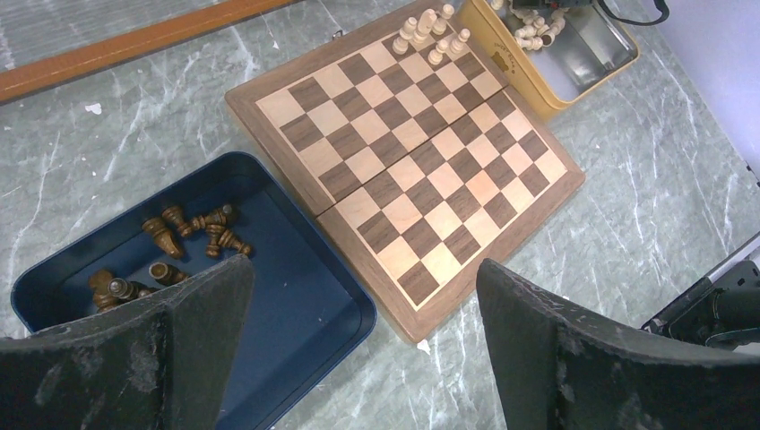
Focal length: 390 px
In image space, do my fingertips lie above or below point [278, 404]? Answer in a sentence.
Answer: In the photo, the fingertips are above point [278, 404].
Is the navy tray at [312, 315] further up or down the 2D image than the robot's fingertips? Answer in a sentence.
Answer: In the 2D image, the navy tray at [312, 315] appears further down.
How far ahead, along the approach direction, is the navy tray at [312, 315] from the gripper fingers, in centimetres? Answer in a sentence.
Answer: Moving straight along its axis, the tool tip reaches the level of the navy tray at [312, 315] after 6.7 cm.
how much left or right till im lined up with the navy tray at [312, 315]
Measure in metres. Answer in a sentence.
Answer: Taken left-right from the claw, the navy tray at [312, 315] is located 0.053 m left.
